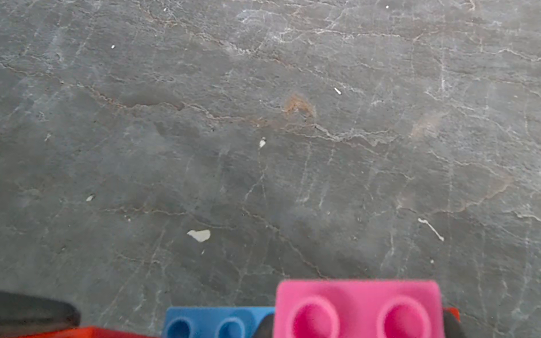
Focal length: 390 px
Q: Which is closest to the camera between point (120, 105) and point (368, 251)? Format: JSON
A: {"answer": "point (368, 251)"}
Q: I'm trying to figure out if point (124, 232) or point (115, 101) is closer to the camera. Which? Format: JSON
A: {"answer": "point (124, 232)"}
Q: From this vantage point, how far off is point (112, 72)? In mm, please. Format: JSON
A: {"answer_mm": 265}
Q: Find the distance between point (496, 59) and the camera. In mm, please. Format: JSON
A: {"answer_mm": 211}
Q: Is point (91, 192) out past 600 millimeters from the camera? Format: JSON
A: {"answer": false}
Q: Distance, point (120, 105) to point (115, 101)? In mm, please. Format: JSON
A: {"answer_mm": 5}
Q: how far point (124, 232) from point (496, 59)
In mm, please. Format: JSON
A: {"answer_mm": 229}
